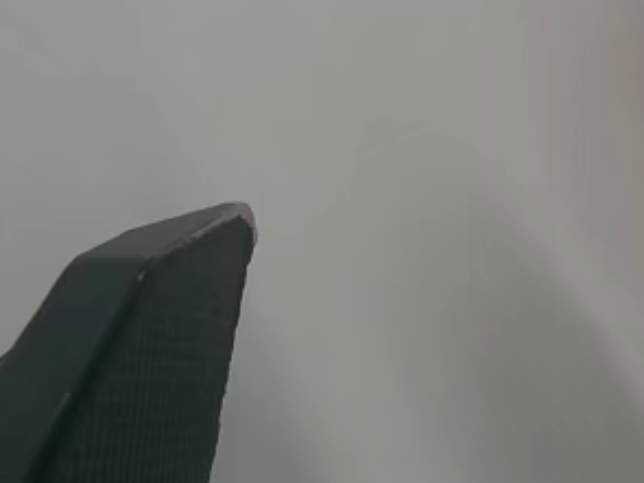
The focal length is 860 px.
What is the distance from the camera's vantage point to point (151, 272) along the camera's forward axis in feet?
0.252

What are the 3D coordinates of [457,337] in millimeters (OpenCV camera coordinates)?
(26, 18, 163)

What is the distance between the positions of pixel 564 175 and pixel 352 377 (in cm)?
6.0

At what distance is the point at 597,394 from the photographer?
0.153 m

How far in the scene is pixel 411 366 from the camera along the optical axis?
16.2 centimetres

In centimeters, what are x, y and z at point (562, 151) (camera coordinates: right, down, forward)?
(5.1, -1.9, 17.9)

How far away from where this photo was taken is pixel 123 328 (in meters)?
0.071

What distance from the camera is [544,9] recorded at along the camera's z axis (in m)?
0.206

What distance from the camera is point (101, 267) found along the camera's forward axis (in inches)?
3.10

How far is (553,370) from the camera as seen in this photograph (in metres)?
0.156

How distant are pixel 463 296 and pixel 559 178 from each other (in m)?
0.034

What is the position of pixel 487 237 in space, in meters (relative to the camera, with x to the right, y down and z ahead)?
(0.033, -0.001, 0.171)

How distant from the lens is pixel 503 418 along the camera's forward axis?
155 mm

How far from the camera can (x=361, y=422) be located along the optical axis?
0.522 feet
